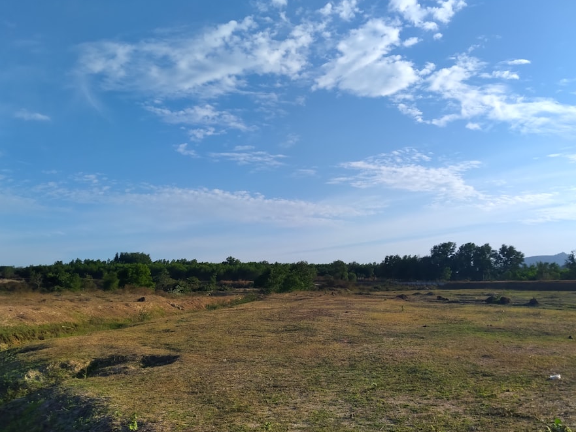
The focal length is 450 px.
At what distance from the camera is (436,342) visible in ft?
50.9

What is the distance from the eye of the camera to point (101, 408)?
9074 mm

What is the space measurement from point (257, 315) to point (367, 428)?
1981 cm

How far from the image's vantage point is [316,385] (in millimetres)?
10234

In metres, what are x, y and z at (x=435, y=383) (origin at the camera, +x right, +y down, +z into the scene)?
(3.27, 3.73, 10.02)

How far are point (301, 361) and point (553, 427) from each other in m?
7.41

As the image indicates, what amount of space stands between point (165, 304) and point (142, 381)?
30.2 meters

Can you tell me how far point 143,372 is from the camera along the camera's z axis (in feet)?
40.9

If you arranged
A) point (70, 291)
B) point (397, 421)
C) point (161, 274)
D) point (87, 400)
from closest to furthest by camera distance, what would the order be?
point (397, 421), point (87, 400), point (70, 291), point (161, 274)

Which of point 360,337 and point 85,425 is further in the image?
point 360,337

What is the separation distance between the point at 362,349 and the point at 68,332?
65.4 ft

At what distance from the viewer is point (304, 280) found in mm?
64068

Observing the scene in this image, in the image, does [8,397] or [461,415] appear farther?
[8,397]

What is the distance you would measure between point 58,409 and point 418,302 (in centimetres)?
3154

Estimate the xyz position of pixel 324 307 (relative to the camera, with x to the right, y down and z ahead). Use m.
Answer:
(2.63, 6.60, 32.49)

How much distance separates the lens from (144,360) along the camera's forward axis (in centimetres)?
1464

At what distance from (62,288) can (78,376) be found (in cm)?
3900

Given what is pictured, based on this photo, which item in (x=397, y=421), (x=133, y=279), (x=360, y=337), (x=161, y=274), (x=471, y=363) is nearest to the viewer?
(x=397, y=421)

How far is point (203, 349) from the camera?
15860 mm

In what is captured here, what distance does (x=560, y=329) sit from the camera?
1839 centimetres

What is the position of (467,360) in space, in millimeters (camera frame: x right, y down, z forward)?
(4901, 3962, 12309)

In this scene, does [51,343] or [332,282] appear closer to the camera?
[51,343]

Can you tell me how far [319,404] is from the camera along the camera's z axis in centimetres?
879
